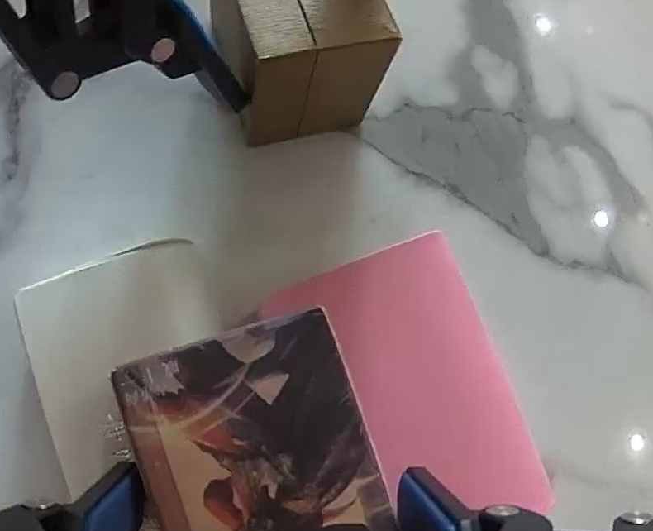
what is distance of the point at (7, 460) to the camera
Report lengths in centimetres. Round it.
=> 18
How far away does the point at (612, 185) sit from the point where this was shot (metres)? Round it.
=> 0.24
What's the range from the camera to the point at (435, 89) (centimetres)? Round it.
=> 24
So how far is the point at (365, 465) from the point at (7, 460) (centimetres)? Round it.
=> 13
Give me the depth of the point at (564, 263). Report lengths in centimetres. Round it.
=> 23
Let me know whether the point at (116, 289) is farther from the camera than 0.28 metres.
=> No.
